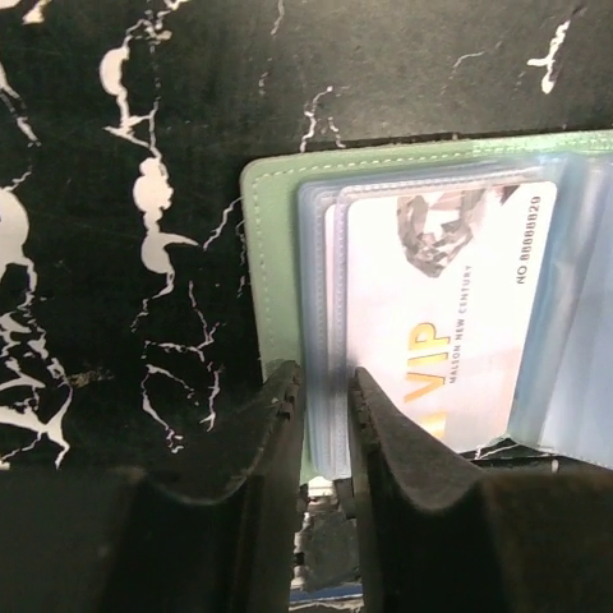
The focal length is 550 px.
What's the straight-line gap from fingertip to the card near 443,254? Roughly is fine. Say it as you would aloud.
five centimetres
